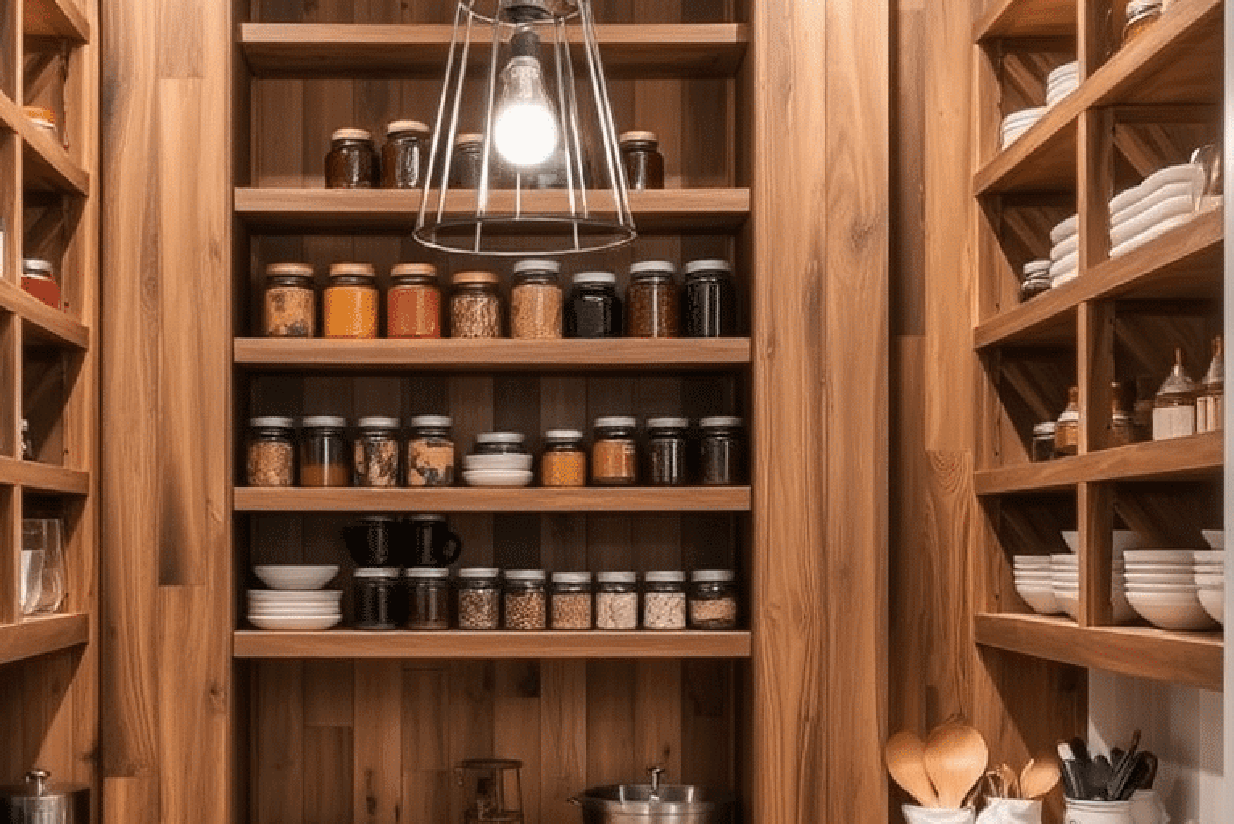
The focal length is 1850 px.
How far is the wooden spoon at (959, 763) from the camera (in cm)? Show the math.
Edges: (954, 719), (954, 808)
Physical size parallel to the image plane ≈ 16.7 cm
Size in the image = 808 − 719 = 89 px
Depth = focal length × physical size ÷ size in the image = 1850 × 16.7 ÷ 89 = 347.1 cm
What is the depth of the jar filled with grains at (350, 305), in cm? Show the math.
Edges: (350, 262), (350, 339)
Physical size parallel to the image plane ≈ 14.6 cm
Size in the image = 339 − 262 = 77 px
Depth = focal length × physical size ÷ size in the image = 1850 × 14.6 ÷ 77 = 350.8 cm
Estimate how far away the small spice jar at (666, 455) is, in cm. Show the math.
Edges: (666, 416), (666, 486)
Physical size parallel to the image plane ≈ 13.4 cm
Size in the image = 486 − 416 = 70 px
Depth = focal length × physical size ÷ size in the image = 1850 × 13.4 ÷ 70 = 354.1 cm
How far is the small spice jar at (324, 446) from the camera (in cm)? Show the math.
Edges: (324, 415), (324, 487)
Physical size parallel to the image plane ≈ 13.7 cm
Size in the image = 487 − 415 = 72 px
Depth = focal length × physical size ÷ size in the image = 1850 × 13.7 ÷ 72 = 352.0 cm
